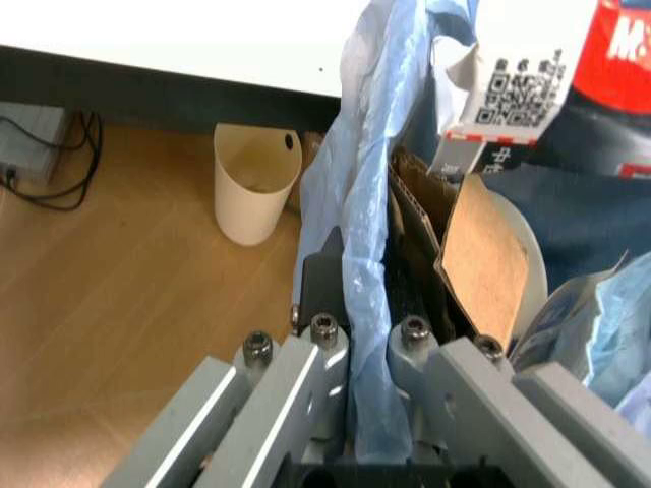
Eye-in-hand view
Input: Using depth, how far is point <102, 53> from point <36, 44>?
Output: 24 millimetres
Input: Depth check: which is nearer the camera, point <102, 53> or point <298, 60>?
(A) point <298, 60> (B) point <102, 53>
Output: (B)
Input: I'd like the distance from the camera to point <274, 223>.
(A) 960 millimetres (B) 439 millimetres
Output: (A)
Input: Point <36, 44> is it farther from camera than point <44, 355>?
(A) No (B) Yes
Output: (A)
